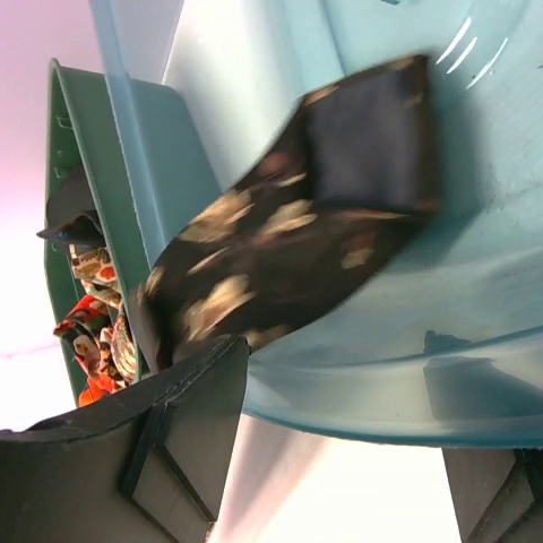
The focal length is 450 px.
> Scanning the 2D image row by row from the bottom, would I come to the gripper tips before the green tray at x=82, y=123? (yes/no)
Yes
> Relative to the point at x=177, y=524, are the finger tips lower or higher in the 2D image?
Higher
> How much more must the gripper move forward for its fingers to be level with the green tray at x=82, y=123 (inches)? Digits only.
6.3
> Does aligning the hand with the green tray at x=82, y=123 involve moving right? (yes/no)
No
